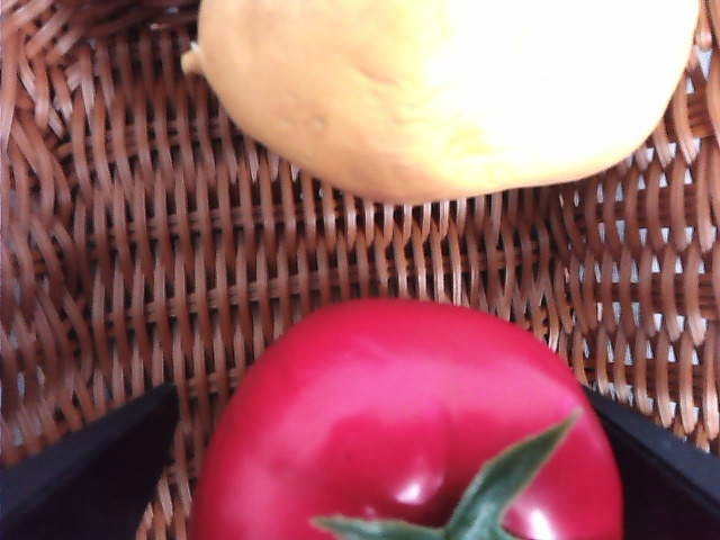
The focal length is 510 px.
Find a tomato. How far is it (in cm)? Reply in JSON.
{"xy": [405, 429], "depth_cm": 7.5}
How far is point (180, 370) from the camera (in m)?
0.14
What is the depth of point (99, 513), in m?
0.09
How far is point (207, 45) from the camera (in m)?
0.09
